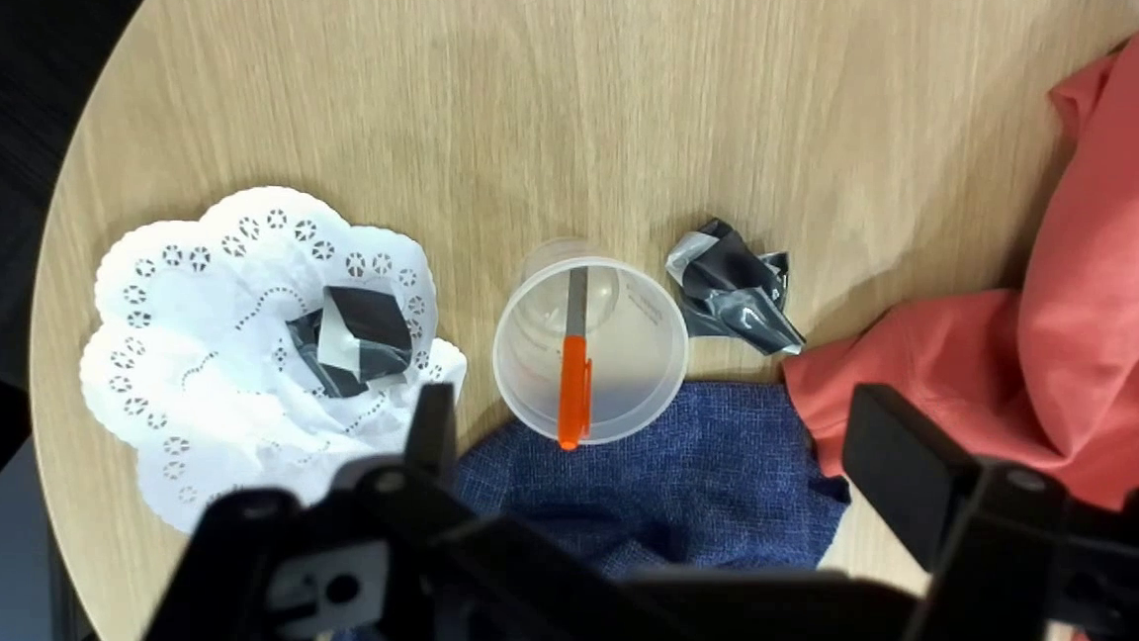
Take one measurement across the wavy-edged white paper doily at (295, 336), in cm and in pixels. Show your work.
Real size ≈ 22.8 cm
Edges: (93, 416), (433, 283)
Size in the image = √((433 - 93)² + (416 - 283)²) = 365 px
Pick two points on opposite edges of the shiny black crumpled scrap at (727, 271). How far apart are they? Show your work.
Real size ≈ 7.2 cm
Edges: (717, 219), (742, 340)
Size in the image = √((742 - 717)² + (340 - 219)²) = 124 px
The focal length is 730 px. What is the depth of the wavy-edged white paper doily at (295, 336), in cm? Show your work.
Distance = focal length × real size / size in the image = 730 × 22.8 / 365 = 45.6 cm
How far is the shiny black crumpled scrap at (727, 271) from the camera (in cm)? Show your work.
Distance = focal length × real size / size in the image = 730 × 7.2 / 124 = 42.4 cm
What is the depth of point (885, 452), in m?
0.143
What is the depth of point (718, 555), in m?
0.475
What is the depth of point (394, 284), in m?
0.434
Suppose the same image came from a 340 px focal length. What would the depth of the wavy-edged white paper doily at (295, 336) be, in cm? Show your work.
Distance = focal length × real size / size in the image = 340 × 22.8 / 365 = 21.2 cm
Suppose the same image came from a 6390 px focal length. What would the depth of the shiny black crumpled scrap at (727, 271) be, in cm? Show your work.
Distance = focal length × real size / size in the image = 6390 × 7.2 / 124 = 371.0 cm
